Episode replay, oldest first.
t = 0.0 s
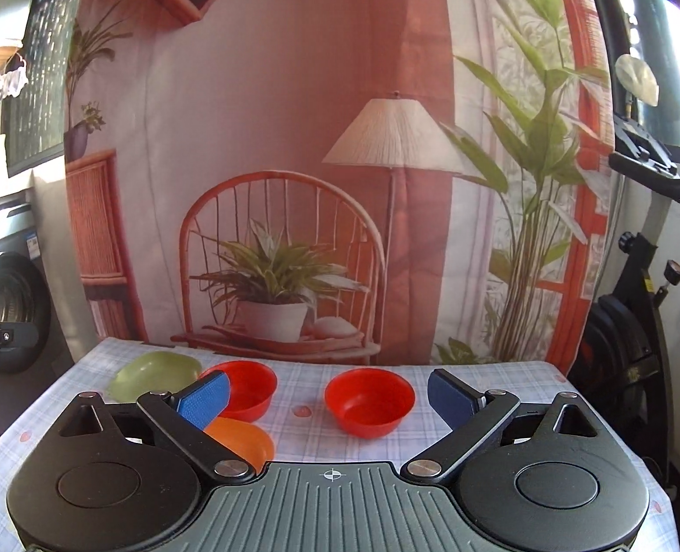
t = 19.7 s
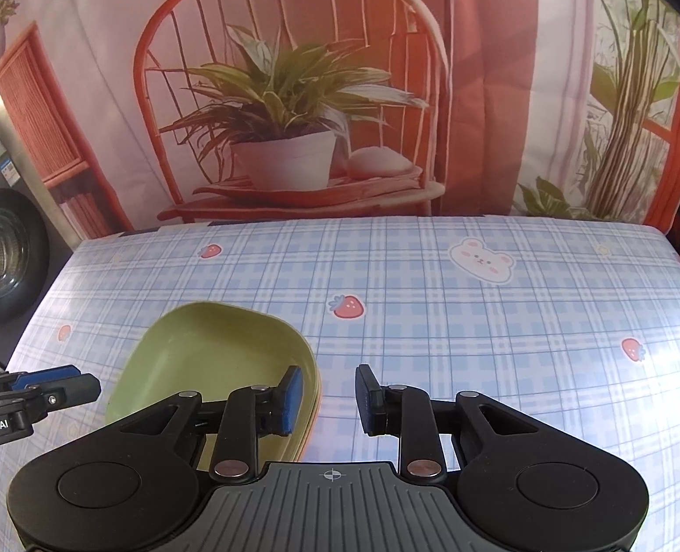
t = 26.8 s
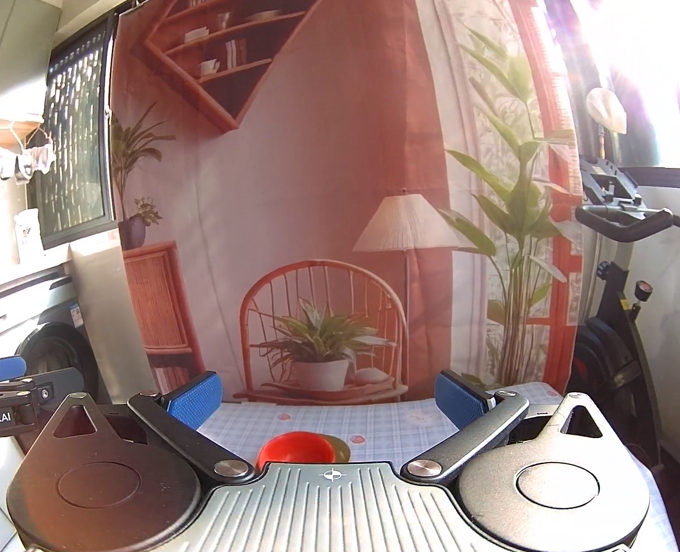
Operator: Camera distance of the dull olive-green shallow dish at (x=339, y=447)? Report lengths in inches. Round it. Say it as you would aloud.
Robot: twenty inches
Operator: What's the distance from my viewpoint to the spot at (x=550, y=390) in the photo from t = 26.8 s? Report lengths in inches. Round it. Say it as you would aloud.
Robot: twenty-five inches
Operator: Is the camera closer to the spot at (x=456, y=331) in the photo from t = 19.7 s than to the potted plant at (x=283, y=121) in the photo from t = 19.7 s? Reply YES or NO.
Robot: YES
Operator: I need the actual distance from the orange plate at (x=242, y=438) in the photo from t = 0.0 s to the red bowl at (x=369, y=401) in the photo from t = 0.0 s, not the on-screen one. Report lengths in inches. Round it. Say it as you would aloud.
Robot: seven inches
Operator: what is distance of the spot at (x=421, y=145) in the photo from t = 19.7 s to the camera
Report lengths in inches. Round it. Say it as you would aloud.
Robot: sixteen inches
